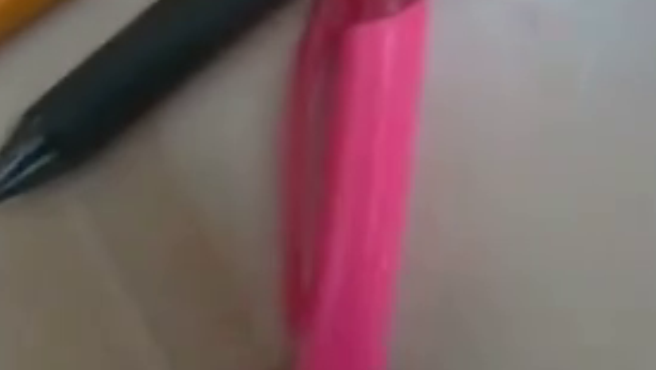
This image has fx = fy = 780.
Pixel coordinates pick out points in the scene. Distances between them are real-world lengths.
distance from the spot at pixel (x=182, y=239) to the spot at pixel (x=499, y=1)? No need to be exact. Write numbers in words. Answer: five centimetres
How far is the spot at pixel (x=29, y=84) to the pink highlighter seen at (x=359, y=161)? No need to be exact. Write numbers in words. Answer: four centimetres
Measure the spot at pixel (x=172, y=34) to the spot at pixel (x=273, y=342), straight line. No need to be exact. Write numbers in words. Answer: four centimetres
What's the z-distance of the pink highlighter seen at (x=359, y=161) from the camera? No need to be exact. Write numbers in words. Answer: nine centimetres
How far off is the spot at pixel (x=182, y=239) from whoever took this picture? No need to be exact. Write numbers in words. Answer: nine centimetres
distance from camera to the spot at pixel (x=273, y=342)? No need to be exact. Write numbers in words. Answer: nine centimetres
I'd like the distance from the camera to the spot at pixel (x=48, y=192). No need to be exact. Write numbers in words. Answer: nine centimetres
